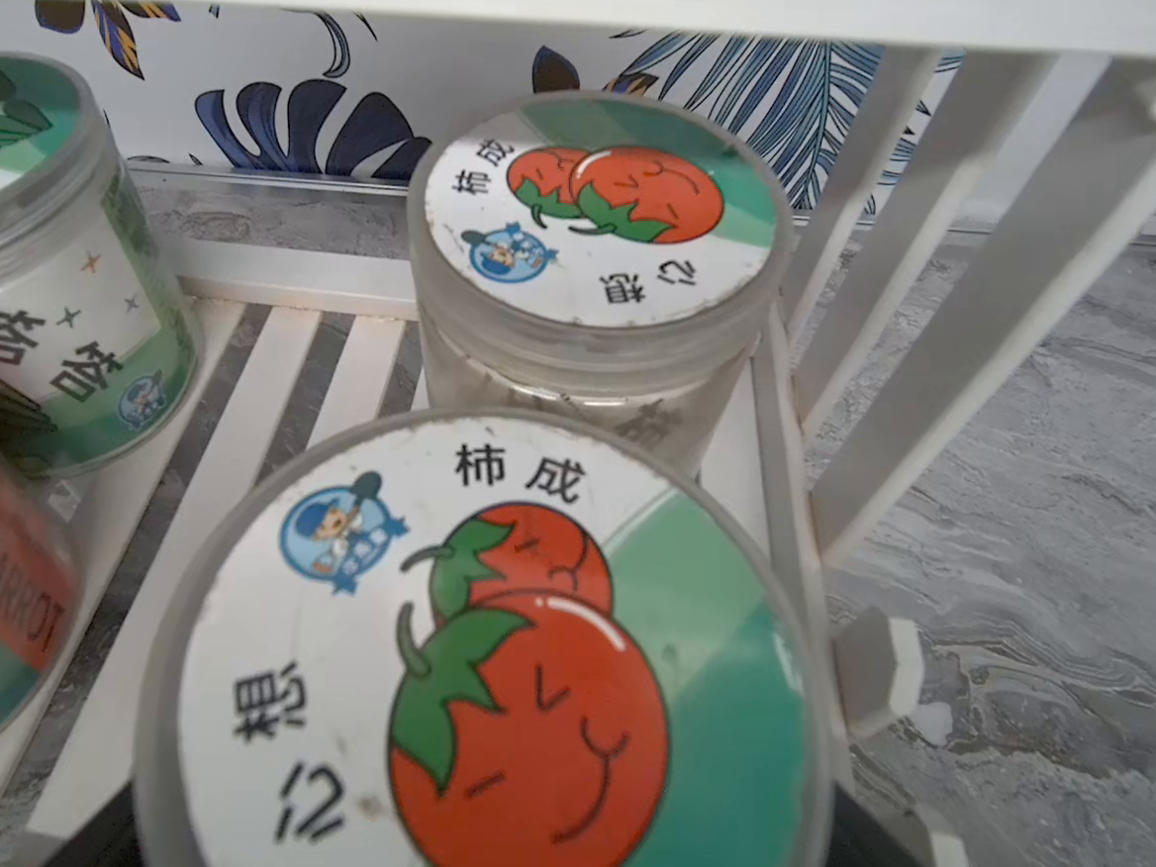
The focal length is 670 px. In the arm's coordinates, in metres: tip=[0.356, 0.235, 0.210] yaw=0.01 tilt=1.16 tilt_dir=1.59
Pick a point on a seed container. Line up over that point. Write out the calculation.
Seed container: pixel (493, 725)
Where the gripper would land: (490, 793)
Gap right in the picture ≈ 0.000 m
Gap up in the picture ≈ -0.002 m
Picture right, in the arm's axes = (cos(yaw), sin(yaw)) = (cos(0.01), sin(0.01)) = (1.000, 0.010)
Picture up, in the arm's axes = (-sin(yaw), cos(yaw)) = (-0.010, 1.000)
Move = gap right * picture right + gap up * picture up = 0.000 * (1.000, 0.010) + (-0.002) * (-0.010, 1.000) = (0.000, -0.002) m
New position = tip + move = (0.356, 0.235) + (0.000, -0.002) = (0.356, 0.233) m
Length of the move = sqrt(0.000^2 + (-0.002)^2) = 0.002 m
Lined up already (within 0.02 m)? 0.002 < 0.02, so yes
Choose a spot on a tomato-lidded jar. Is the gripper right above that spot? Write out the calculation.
Tomato-lidded jar: pixel (592, 245)
Where the gripper would land: (490, 793)
Gap right in the picture ≈ 0.020 m
Gap up in the picture ≈ 0.089 m
Picture right, in the arm's axes = (cos(yaw), sin(yaw)) = (cos(0.01), sin(0.01)) = (1.000, 0.010)
Picture up, in the arm's axes = (-sin(yaw), cos(yaw)) = (-0.010, 1.000)
Move = gap right * picture right + gap up * picture up = 0.020 * (1.000, 0.010) + 0.089 * (-0.010, 1.000) = (0.019, 0.089) m
New position = tip + move = (0.356, 0.235) + (0.019, 0.089) = (0.375, 0.324) m
Length of the move = sqrt(0.019^2 + 0.089^2) = 0.091 m
Lined up (within 0.02 m)? 0.091 >= 0.02, so no
